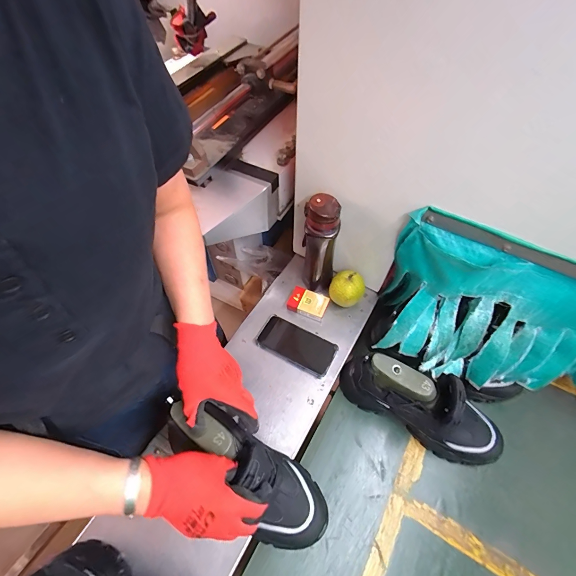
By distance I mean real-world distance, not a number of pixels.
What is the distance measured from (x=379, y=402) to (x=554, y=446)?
14.46 inches

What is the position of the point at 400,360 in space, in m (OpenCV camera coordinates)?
(0.202, 0.131, 0.552)

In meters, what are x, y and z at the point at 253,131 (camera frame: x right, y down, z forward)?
(-0.082, -0.368, 0.724)

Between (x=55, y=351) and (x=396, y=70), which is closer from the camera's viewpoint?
(x=55, y=351)

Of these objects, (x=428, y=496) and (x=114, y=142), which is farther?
(x=428, y=496)

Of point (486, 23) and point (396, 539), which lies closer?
point (486, 23)

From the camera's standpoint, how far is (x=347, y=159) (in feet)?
1.641

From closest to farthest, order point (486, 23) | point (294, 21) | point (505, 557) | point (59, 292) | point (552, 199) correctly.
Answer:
point (486, 23)
point (59, 292)
point (552, 199)
point (505, 557)
point (294, 21)

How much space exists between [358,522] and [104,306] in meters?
0.564

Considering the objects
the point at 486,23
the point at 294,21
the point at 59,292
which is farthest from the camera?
the point at 294,21

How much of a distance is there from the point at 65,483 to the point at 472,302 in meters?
0.625

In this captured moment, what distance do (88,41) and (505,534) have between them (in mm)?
851

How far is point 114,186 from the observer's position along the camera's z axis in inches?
9.22

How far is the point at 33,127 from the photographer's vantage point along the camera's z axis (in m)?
0.182

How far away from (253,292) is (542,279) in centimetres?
85.0

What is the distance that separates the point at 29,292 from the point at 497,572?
766mm

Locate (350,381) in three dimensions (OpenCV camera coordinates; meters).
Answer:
(0.130, 0.195, 0.644)

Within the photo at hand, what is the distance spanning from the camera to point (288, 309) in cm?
71.7

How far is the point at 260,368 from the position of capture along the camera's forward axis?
64.1 centimetres

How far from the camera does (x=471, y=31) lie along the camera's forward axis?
7.53 inches

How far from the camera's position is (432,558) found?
0.519m

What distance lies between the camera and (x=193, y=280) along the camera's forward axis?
1.370 ft

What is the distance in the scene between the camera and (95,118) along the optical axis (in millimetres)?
210
